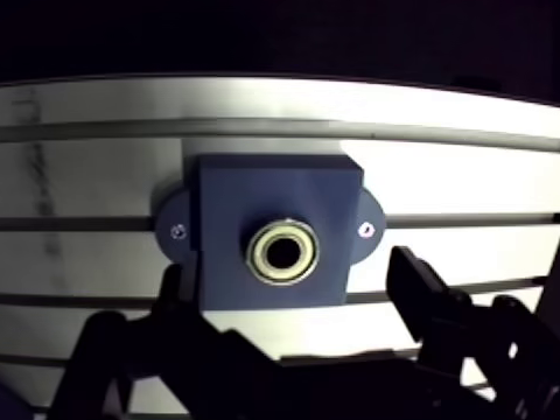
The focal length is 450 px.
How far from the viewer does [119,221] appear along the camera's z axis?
0.733 ft

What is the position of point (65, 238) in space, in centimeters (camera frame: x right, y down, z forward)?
(-11.2, 1.5, 21.7)

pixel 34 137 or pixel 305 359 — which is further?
pixel 305 359

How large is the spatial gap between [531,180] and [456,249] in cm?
6.7

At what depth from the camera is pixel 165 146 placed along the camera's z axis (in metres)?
0.21

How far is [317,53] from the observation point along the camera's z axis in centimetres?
20.7

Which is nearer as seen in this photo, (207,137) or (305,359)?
(207,137)

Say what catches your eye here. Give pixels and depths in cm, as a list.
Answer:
- rounded ear [174,232]: 21.5 cm

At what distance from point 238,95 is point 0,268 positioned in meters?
0.16

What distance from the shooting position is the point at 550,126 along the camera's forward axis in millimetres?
239

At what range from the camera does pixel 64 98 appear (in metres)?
0.19

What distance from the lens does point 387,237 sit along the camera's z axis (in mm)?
248

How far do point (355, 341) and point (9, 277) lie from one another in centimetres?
21.5

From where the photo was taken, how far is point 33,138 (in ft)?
0.64

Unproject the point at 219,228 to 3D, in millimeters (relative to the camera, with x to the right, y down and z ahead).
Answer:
(-27, 8, 201)

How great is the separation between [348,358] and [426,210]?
0.11m

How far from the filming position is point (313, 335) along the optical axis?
269 mm

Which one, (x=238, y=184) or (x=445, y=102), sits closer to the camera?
(x=238, y=184)
